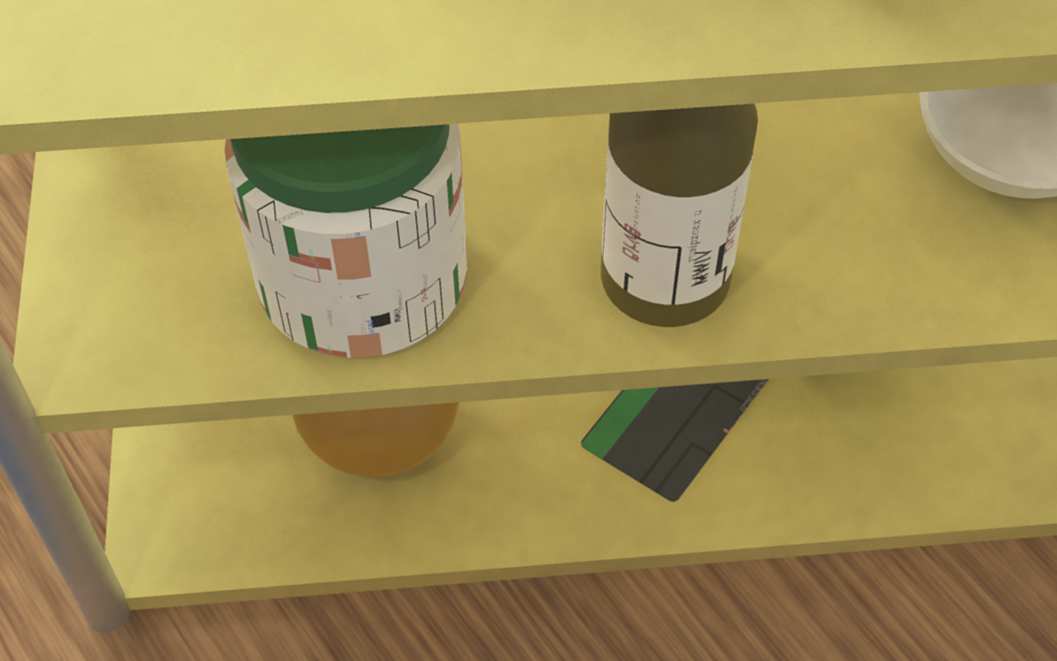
The z-distance from the camera to the bottle @ (675, 209) is 554 mm.
The straight-line distance between the bottle @ (675, 209) and the card @ (668, 430) is 232 mm.
Measured from the camera, the farther of the jar @ (353, 233) and the card @ (668, 430) is the card.
Along the camera's viewing axis, pixel (769, 278) is 626 mm out.
The z-distance from the camera to pixel (463, 411) is 775 mm.
Between the jar @ (353, 233) and pixel (463, 411), the distance is 250 mm.
The distance from pixel (769, 278) to pixel (75, 237) is 271 mm.
Between pixel (666, 221) and pixel (846, 26), the one more in the foreground is pixel (846, 26).
